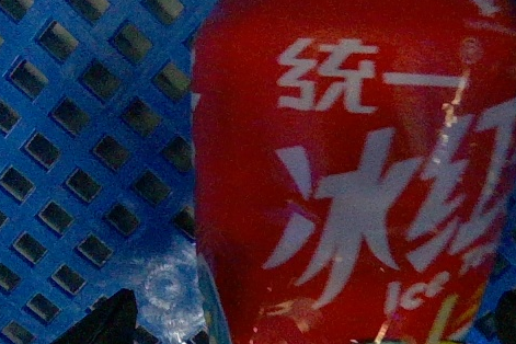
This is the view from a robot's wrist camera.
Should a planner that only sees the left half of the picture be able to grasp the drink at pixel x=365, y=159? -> no
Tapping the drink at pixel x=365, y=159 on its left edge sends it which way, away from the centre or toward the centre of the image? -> away from the centre
